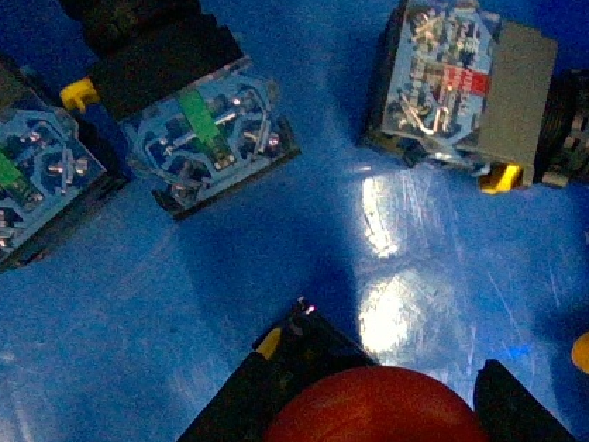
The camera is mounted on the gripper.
What is the distance between the camera and the spot at pixel (567, 394) in m? Roughly is fine.

0.16

Could you work out the distance between the spot at pixel (499, 100) and the spot at pixel (161, 242) in m? Roughly is fine.

0.09

Check whether the distance from the camera to the spot at pixel (290, 275) is below 0.068 m. Return a boolean.

False

